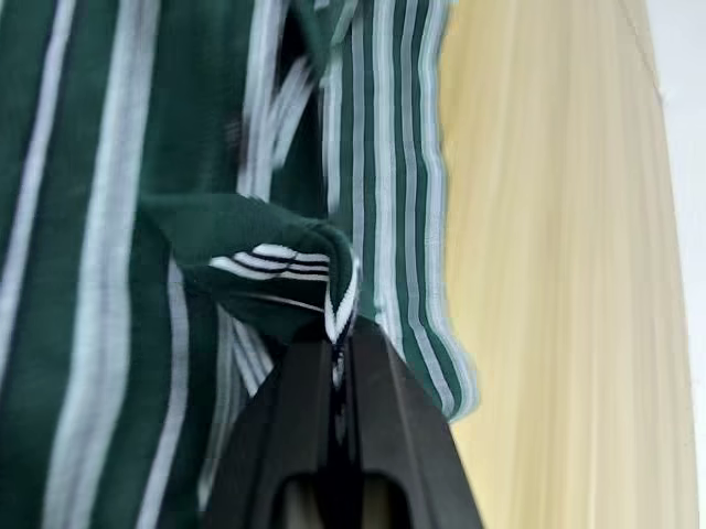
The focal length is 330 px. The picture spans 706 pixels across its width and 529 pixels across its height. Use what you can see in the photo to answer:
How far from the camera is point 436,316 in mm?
175

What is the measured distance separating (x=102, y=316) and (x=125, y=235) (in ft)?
0.085

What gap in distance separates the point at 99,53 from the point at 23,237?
66mm

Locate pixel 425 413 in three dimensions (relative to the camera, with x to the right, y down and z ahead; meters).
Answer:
(0.014, 0.025, 0.064)

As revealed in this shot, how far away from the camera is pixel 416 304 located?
0.169 metres

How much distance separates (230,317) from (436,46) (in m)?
0.209

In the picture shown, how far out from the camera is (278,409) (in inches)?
2.43

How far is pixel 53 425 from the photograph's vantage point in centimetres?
8.8

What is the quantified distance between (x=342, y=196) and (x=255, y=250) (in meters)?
0.069

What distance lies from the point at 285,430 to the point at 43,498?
3.28 inches

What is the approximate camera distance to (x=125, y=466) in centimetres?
9.2

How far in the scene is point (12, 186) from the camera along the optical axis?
0.096 metres

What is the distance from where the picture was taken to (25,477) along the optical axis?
8.6 centimetres

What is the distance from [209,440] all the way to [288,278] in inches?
2.21

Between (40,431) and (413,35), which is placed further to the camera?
(413,35)

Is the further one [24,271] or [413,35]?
[413,35]

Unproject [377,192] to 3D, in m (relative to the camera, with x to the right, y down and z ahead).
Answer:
(0.013, -0.046, 0.166)

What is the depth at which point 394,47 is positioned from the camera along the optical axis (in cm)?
18.7

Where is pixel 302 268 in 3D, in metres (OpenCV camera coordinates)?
(-0.014, -0.005, 0.094)

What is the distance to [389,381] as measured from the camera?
0.218ft
